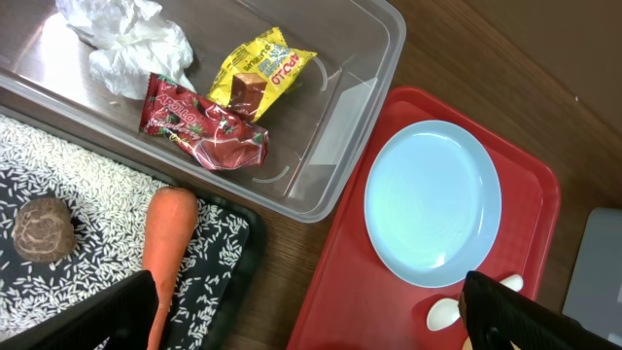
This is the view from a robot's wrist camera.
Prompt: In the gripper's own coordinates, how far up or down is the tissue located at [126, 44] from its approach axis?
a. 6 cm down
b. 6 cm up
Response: b

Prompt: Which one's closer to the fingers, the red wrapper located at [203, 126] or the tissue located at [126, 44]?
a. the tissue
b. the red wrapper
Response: b

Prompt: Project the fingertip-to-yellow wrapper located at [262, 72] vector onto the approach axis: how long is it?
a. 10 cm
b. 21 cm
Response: b

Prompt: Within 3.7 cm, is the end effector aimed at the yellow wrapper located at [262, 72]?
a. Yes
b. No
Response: b

